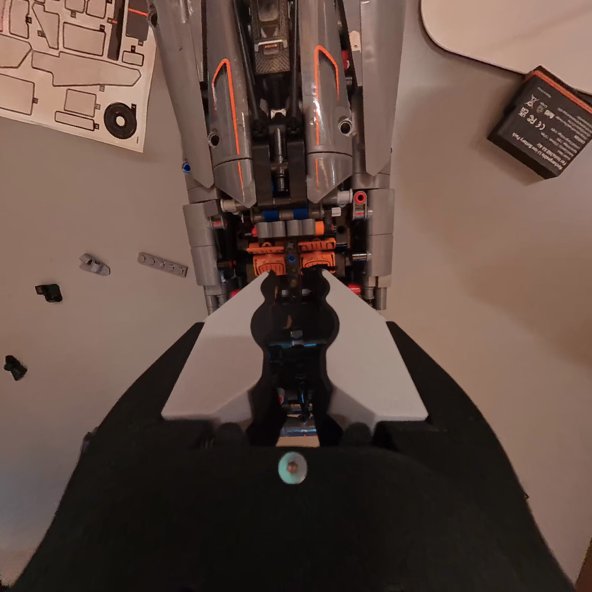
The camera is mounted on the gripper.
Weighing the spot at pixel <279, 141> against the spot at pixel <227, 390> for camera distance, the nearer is the spot at pixel <227, 390>.
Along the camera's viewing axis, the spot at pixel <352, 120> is 4.8 inches out.
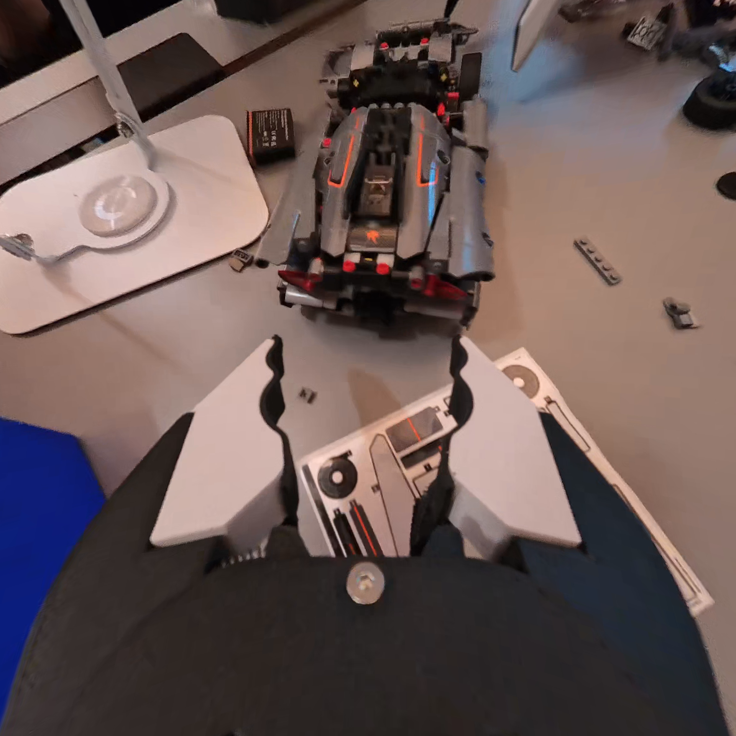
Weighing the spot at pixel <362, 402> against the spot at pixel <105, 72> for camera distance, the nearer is the spot at pixel <362, 402>.
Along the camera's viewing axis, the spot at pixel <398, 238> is 5.7 inches out.
